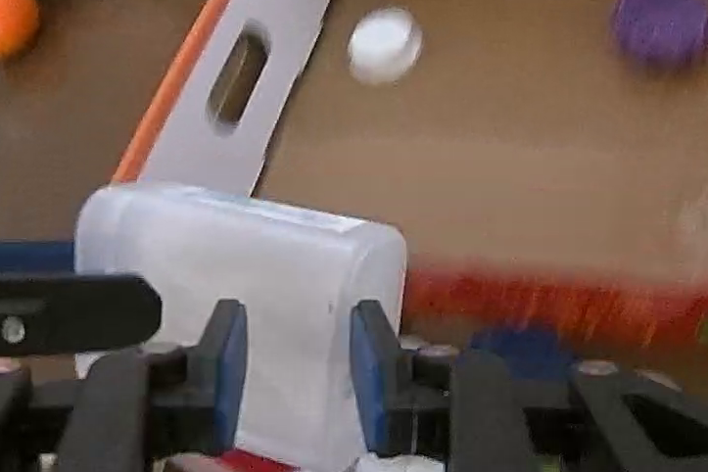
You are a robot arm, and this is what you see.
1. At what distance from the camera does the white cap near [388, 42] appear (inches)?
16.0 inches or so.
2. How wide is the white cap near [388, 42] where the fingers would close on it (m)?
About 0.041 metres across.
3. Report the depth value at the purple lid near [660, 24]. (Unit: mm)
330 millimetres from the camera.
